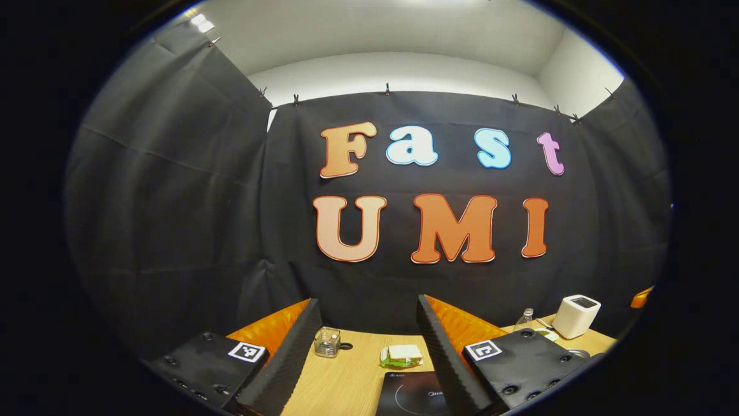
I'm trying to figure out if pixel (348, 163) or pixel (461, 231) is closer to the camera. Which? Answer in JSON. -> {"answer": "pixel (461, 231)"}
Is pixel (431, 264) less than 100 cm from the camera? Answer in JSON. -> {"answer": true}
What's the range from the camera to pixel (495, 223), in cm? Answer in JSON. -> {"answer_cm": 74.4}
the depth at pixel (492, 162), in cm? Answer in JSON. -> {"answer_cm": 79.2}
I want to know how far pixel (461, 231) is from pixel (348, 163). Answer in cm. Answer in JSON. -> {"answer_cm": 60.2}
